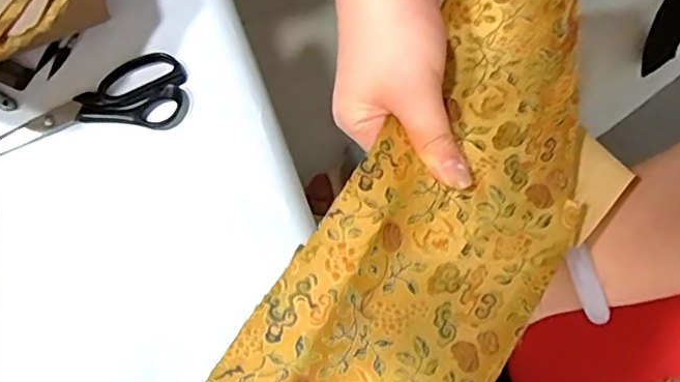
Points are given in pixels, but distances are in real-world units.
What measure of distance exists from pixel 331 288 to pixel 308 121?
0.996m

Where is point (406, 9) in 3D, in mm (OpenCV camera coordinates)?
(35, -98, 324)

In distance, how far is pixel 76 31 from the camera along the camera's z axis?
52.5 centimetres

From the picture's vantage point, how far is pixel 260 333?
288 millimetres

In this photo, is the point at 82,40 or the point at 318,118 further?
the point at 318,118

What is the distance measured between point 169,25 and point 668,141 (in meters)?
0.870

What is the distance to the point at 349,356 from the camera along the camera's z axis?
29.9 centimetres

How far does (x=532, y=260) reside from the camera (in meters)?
0.308

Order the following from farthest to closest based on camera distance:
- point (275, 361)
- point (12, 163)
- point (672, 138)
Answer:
1. point (672, 138)
2. point (12, 163)
3. point (275, 361)

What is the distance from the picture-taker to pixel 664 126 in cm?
102.1

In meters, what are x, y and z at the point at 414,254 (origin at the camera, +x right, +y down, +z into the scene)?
(0.040, 0.035, 0.323)

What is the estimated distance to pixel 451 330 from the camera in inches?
11.90

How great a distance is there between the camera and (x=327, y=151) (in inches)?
48.48

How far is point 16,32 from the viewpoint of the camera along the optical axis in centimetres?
40.4

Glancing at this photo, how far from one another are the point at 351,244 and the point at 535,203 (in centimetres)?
10.2

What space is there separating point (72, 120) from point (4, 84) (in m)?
0.071

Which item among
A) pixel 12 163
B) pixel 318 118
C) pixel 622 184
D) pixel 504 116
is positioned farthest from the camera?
pixel 318 118

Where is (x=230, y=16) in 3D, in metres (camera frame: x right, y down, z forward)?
(-0.108, -0.172, 0.571)

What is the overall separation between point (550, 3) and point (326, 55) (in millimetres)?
994

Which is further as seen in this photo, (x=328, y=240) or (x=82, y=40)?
(x=82, y=40)

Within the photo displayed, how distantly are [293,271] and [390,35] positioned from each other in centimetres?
14.0

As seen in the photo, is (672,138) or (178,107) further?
(672,138)

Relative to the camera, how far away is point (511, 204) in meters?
0.330
